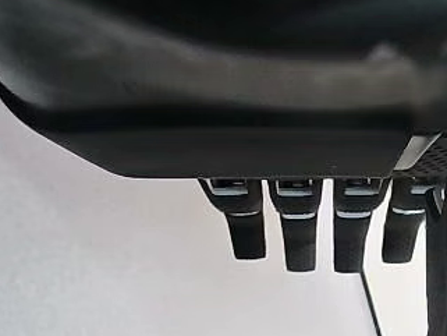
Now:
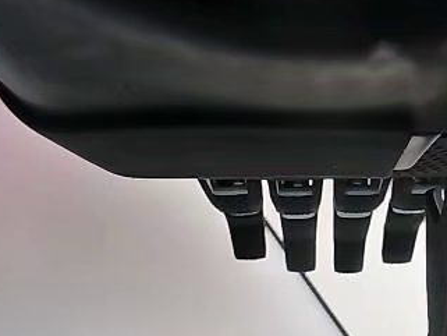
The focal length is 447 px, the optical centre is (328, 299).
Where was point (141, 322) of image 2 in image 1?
[194, 218]
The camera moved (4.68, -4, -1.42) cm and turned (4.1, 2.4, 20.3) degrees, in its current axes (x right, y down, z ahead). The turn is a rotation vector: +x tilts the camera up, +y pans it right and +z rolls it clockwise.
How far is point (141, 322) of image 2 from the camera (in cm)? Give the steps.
In image 1: (194, 218)
Lens distortion: small
Without the rotation = (194, 218) rotated by (-4.1, -2.4, -20.3) degrees = (160, 304)
Disparity in x = 160 - 141 = 19 px
Pixels from centre = 160 - 328 = -168 px
Depth = (focal length × move right - pixels from centre × move ahead) / disparity = (447 × 4.68 - (-168) × (-1.42)) / 19 = (2091.96 - 238.56) / 19 = 1853.4 / 19 = 97.5 cm
